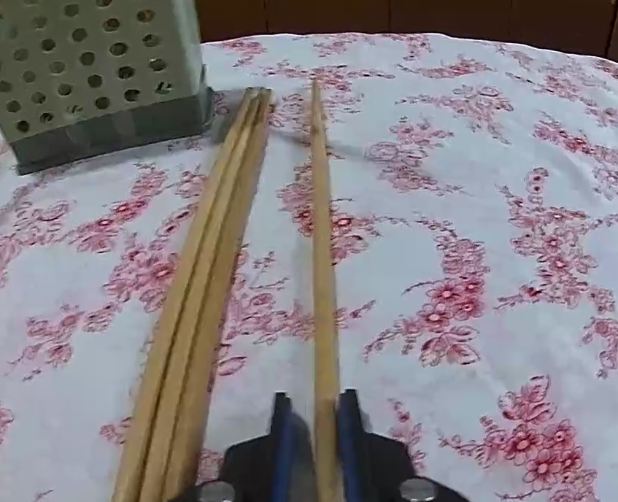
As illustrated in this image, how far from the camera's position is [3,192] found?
226 millimetres

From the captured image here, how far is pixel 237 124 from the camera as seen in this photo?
0.761ft

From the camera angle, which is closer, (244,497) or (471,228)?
(244,497)

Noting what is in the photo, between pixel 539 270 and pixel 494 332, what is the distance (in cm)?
3.9

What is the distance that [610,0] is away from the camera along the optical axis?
1.090 metres

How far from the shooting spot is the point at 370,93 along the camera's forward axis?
266mm

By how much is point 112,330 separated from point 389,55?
26.9 cm

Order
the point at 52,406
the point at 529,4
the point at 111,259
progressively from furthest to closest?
1. the point at 529,4
2. the point at 111,259
3. the point at 52,406

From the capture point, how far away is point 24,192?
0.732 ft

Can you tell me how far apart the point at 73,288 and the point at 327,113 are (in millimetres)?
165

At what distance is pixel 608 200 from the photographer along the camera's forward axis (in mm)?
192

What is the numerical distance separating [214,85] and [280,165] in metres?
0.113

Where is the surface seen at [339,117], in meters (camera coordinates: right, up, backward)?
(0.017, 0.076, -0.247)

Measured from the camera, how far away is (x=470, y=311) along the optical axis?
0.493 ft

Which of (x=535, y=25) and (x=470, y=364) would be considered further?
(x=535, y=25)

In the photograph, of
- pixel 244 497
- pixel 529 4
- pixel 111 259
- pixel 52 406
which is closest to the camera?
pixel 244 497

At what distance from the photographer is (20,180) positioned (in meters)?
0.233

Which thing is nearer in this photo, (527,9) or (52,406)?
(52,406)

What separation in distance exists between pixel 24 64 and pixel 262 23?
4.085 feet

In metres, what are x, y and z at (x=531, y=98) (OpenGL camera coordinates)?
(0.150, 0.108, -0.268)

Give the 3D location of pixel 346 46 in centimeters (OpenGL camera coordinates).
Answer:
(2.8, 15.9, -32.2)

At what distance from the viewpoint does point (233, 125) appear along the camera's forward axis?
23.1 centimetres

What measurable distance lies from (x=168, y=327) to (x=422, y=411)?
0.288 ft
